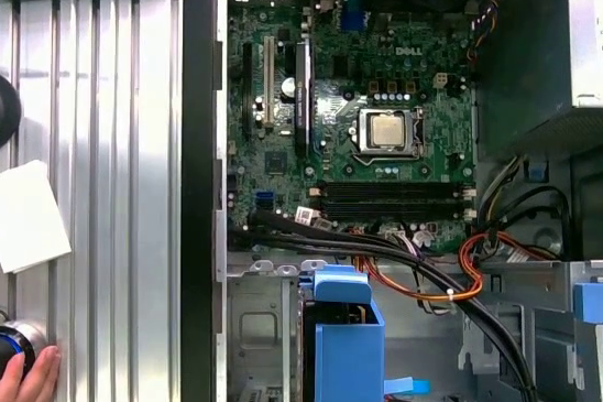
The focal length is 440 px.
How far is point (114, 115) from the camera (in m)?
0.43
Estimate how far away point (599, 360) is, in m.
0.25
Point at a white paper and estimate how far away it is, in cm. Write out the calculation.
Pixel: (18, 204)
Edge pixels: (8, 170), (38, 262)
Size in the image = √((38 − 8)² + (262 − 170)²) = 97 px
Physical size ≈ 9.6 cm
Distance = focal length × physical size / size in the image = 440 × 9.6 / 97 = 43.5 cm
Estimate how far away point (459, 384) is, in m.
0.44
